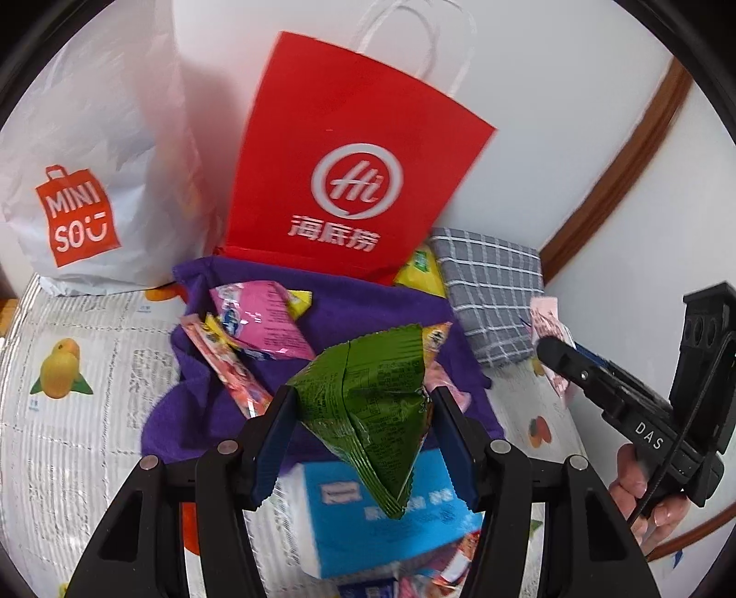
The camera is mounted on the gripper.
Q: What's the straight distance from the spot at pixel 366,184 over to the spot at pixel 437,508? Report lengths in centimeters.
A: It's about 28.8 centimeters.
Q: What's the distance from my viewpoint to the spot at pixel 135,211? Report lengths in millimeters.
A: It's roughly 159 millimeters from the lens.
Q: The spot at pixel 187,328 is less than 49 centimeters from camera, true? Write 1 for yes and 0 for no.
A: 1
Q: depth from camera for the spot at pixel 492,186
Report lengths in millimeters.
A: Somewhere near 415 millimeters.
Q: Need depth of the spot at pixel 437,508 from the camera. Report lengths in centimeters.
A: That's 17.7 centimeters.
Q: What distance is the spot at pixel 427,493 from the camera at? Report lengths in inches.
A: 7.2 inches from the camera.
